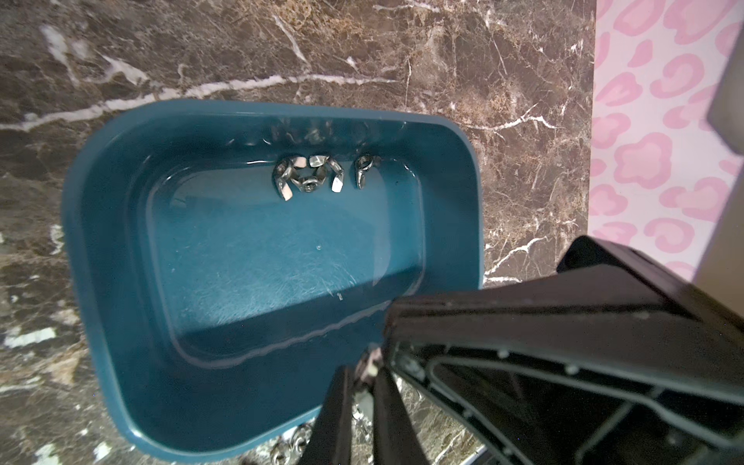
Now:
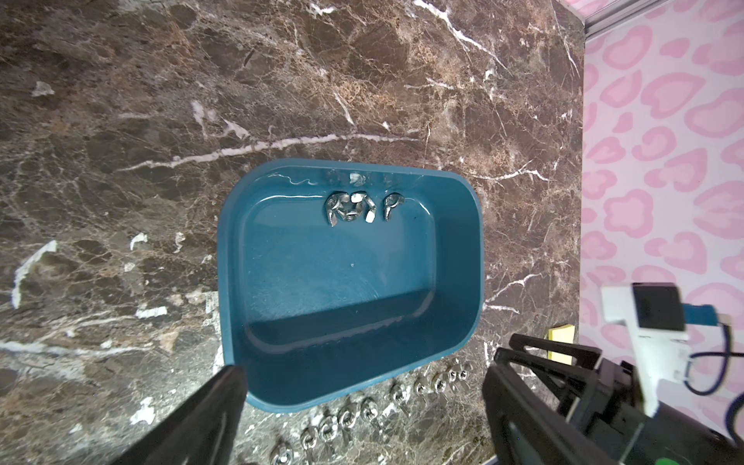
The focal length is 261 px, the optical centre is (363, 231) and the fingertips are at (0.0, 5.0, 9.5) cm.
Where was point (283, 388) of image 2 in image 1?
[221, 422]
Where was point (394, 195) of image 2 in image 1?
[368, 155]
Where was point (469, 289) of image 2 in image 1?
[466, 262]
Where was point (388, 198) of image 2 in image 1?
[360, 159]
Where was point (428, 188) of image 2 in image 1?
[411, 143]
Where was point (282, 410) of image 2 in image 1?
[215, 458]
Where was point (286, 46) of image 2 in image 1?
out of view
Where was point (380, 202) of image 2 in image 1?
[350, 165]
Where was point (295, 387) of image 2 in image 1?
[241, 416]
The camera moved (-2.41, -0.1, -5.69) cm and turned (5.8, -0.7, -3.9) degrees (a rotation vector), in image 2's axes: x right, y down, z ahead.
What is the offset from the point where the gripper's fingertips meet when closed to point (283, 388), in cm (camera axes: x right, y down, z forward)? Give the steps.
Match in image 1: (221, 422)
Lens distortion: small
With the camera's turn undone = (221, 422) rotated by (-5.8, 0.7, 3.9) degrees = (199, 453)
Shift in x = 199 - 283 = -84 px
Pixels from centre = 199 - 363 = -164 px
Depth = (focal length · move right - pixels from centre · move ahead) / shift = (261 · (-2.41) - (-164) · (-5.69)) / (-84) = (-629.01 - 933.16) / (-84) = -1562.17 / (-84) = 18.6 cm
Right of the camera ≈ -5.7 cm
Down from the camera ≈ 10.5 cm
Offset = (right, down, depth) - fingertips = (-5.7, 10.5, 18.6) - (0.0, 5.0, 9.5) = (-5.7, 5.5, 9.1) cm
If I closed now, would that point be between the fingertips? no
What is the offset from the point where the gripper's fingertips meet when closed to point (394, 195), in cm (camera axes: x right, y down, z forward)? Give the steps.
Match in image 1: (368, 155)
Lens distortion: small
With the camera's turn undone = (368, 155) rotated by (-5.8, 0.7, 3.9) degrees = (375, 183)
Shift in x = 375 - 394 = -19 px
Pixels from centre = 375 - 363 = 12 px
Depth = (focal length · move right - pixels from centre · move ahead) / shift = (261 · (-2.41) - 12 · (-5.69)) / (-19) = (-629.01 - (-68.28)) / (-19) = -560.73 / (-19) = 29.5 cm
Right of the camera ≈ 3.5 cm
Down from the camera ≈ -3.9 cm
Offset = (right, down, depth) - fingertips = (3.5, -3.9, 29.5) - (0.0, 5.0, 9.5) = (3.5, -8.9, 20.0) cm
If I closed now, would that point be between the fingertips? no
